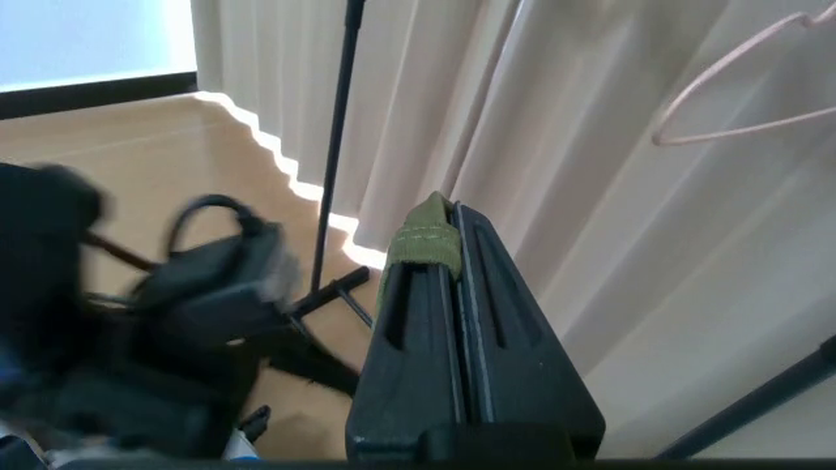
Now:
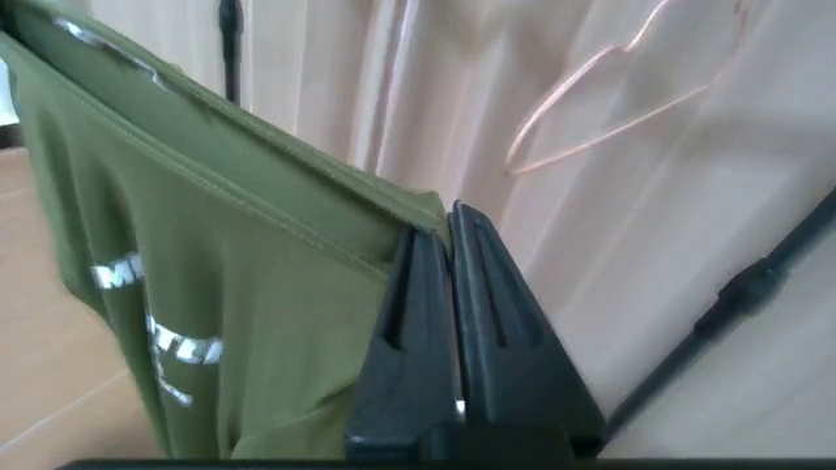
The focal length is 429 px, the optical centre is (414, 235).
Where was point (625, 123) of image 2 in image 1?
[754, 125]
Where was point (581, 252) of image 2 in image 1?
[677, 260]
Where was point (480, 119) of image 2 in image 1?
[588, 108]
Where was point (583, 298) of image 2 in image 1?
[670, 309]
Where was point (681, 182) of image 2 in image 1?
[812, 196]
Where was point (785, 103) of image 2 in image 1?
out of view
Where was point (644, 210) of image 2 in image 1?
[760, 223]
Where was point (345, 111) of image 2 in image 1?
[448, 88]
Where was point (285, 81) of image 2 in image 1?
[393, 54]
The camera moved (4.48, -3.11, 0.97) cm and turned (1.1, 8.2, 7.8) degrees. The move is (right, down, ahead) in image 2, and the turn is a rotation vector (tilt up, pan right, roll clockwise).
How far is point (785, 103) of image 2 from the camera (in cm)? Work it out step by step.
Same point in image 1: out of view, so can't triangulate
Depth ≈ 57.9 cm
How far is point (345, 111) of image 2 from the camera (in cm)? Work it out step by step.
Same point in image 1: (448, 88)
Lens distortion: small
Without the rotation = (448, 88) rotated by (-1.1, -8.2, -7.8) degrees = (367, 98)
Parallax in x = 367 − 345 = 22 px
Pixels from centre = 367 − 414 = -47 px
Depth = (focal length × move right − pixels from centre × move ahead) / parallax = (429 × 4.48 − (-47) × 0.97) / 22 = (1921.92 − (-45.59)) / 22 = 1967.51 / 22 = 89.4 cm
